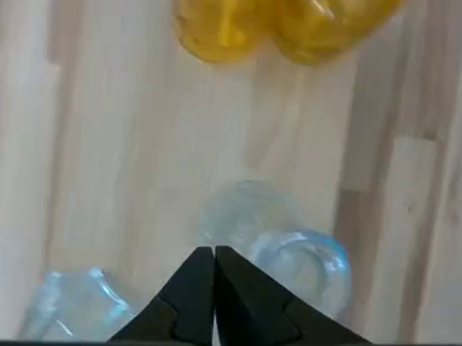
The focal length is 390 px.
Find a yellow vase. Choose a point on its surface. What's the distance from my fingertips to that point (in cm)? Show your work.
Where the fingertips would meet: at (217, 265), depth ≈ 11.0 cm
Yellow vase: at (332, 9), depth ≈ 20.0 cm
Ahead = object depth - fingertip depth = 20.0 - 11.0 = 9.0 cm
Right of the fingertips ≈ 6.8 cm
Down from the fingertips ≈ -11.6 cm
Straight-line distance = sqrt(ahead^2 + right^2 + down^2) = sqrt(9.0^2 + 6.8^2 + (-11.6)^2) = 16.2 cm
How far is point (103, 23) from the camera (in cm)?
27.6
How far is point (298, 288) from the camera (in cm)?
28.3
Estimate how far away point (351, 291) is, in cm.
32.0
